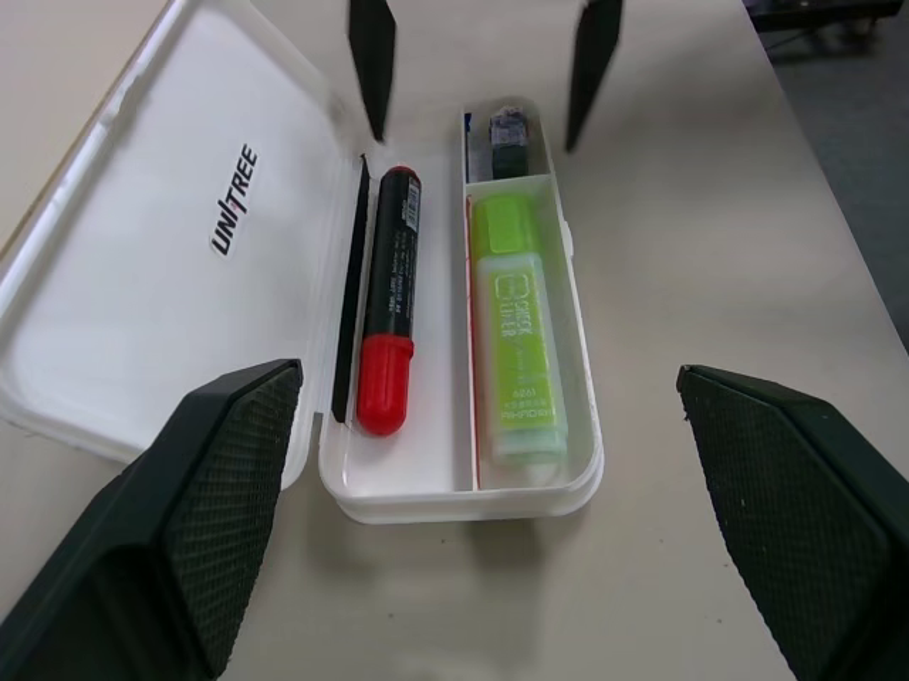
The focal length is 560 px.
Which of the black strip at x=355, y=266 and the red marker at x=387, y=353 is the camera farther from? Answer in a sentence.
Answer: Looking at the black strip at x=355, y=266 and the red marker at x=387, y=353, the one further back is the black strip.
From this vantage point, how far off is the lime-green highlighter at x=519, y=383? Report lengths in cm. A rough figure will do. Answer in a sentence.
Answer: The camera sees the lime-green highlighter at x=519, y=383 at a depth of 17 cm.
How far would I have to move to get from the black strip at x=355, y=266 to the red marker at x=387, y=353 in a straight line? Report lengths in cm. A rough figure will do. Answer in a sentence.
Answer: Measured point to point, the black strip at x=355, y=266 and the red marker at x=387, y=353 are 5 cm apart.
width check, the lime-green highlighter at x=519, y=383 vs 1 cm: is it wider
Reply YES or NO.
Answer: YES
